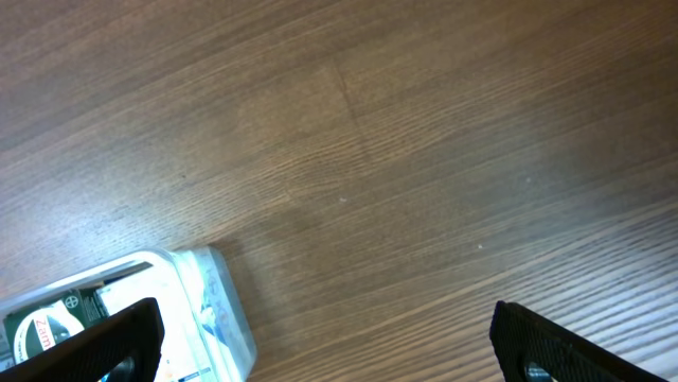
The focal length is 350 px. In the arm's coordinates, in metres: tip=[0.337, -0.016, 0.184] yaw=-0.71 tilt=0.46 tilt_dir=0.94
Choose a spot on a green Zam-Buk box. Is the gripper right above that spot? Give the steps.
Green Zam-Buk box: at (46, 323)
Spot straight below the gripper: (346, 238)
Error right in the picture ~ -0.212 m
Error up in the picture ~ -0.056 m
Picture right, in the arm's axes = (cos(yaw), sin(yaw)) = (cos(-0.71), sin(-0.71)) = (0.758, -0.652)
Picture up, in the arm's axes = (-sin(yaw), cos(yaw)) = (0.652, 0.758)
Move = error right * picture right + error up * picture up = -0.212 * (0.758, -0.652) + (-0.056) * (0.652, 0.758) = (-0.197, 0.096) m
Target = tip + move = (0.337, -0.016) + (-0.197, 0.096) = (0.140, 0.080) m
Distance to move = sqrt((-0.197)**2 + 0.096**2) = 0.219 m
Lined up (within 0.02 m)? 0.219 >= 0.02, so no
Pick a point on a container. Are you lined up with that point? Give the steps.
Container: at (208, 350)
Spot straight below the gripper: (346, 238)
Error right in the picture ~ -0.100 m
Error up in the picture ~ -0.078 m
Picture right, in the arm's axes = (cos(yaw), sin(yaw)) = (cos(-0.71), sin(-0.71)) = (0.758, -0.652)
Picture up, in the arm's axes = (-sin(yaw), cos(yaw)) = (0.652, 0.758)
Move = error right * picture right + error up * picture up = -0.100 * (0.758, -0.652) + (-0.078) * (0.652, 0.758) = (-0.127, 0.006) m
Target = tip + move = (0.337, -0.016) + (-0.127, 0.006) = (0.210, -0.010) m
Distance to move = sqrt((-0.127)**2 + 0.006**2) = 0.127 m
Lined up (within 0.02 m)? 0.127 >= 0.02, so no
